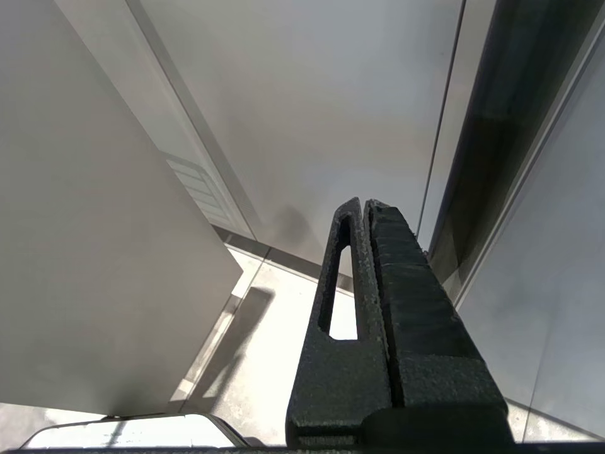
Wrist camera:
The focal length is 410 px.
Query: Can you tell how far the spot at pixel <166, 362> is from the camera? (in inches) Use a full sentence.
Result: The distance from the camera to the spot at pixel <166, 362> is 26.8 inches.
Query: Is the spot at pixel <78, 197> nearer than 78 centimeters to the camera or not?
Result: Yes
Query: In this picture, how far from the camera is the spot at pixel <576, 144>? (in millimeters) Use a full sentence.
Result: The spot at pixel <576, 144> sits 201 millimeters from the camera.
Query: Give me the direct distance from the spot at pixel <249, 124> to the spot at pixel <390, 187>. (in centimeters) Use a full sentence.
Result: The straight-line distance between the spot at pixel <249, 124> and the spot at pixel <390, 187> is 17.7 centimeters.
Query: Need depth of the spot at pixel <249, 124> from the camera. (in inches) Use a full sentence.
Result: The camera is separated from the spot at pixel <249, 124> by 18.6 inches.
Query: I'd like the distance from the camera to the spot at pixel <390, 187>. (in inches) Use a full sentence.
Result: The spot at pixel <390, 187> lies at roughly 17.7 inches from the camera.
